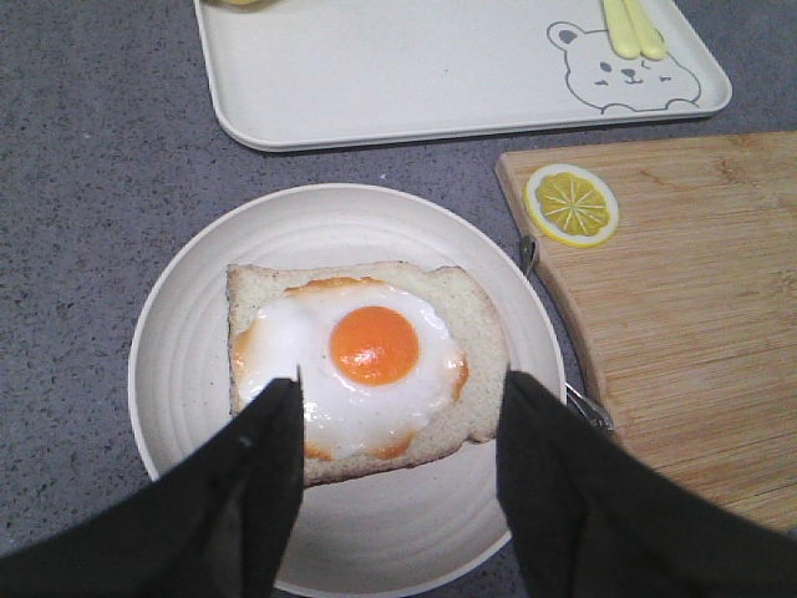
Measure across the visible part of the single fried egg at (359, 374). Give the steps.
Real size: about 8.8 cm
Edges: (281, 296), (417, 432)
Size in pixels = sqrt((417 - 281)^2 + (432 - 296)^2) = 192 px
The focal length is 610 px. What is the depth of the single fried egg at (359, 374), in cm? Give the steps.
Depth = focal length * real size / size in pixels = 610 * 8.8 / 192 = 28.0 cm
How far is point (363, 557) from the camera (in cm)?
25.8
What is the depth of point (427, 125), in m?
0.391
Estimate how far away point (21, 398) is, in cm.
26.7
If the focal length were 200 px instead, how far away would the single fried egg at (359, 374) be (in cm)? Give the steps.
Depth = focal length * real size / size in pixels = 200 * 8.8 / 192 = 9.2 cm
